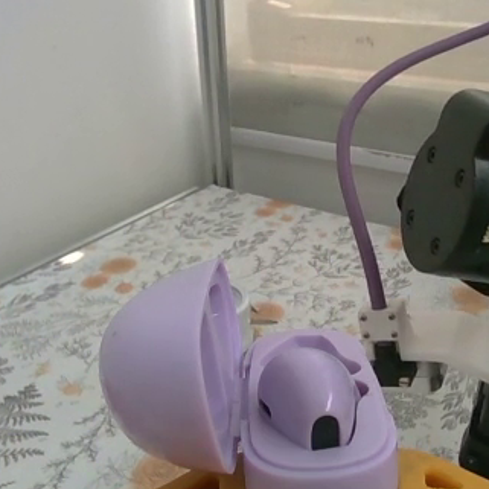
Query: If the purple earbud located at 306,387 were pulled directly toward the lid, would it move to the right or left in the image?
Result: left
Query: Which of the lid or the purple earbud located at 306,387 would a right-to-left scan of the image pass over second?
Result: the lid
